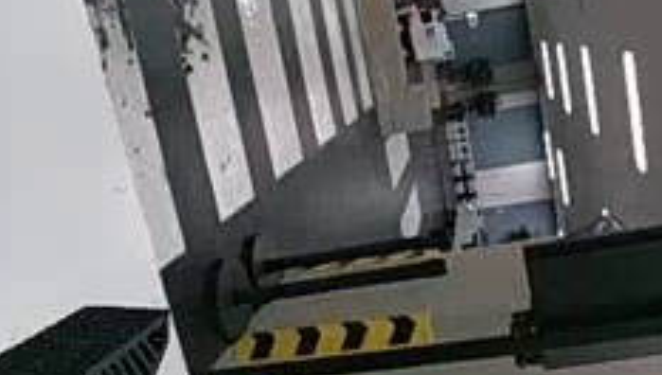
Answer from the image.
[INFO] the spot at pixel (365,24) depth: 6.52 meters
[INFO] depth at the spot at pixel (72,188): 0.58 meters
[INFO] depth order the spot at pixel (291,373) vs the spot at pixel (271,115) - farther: the spot at pixel (271,115)
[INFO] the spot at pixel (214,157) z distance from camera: 2.63 meters
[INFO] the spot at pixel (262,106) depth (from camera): 3.26 meters
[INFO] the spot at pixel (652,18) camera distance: 4.92 meters
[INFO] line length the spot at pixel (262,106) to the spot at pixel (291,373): 1.86 meters
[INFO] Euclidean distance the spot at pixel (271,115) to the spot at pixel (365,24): 3.50 meters
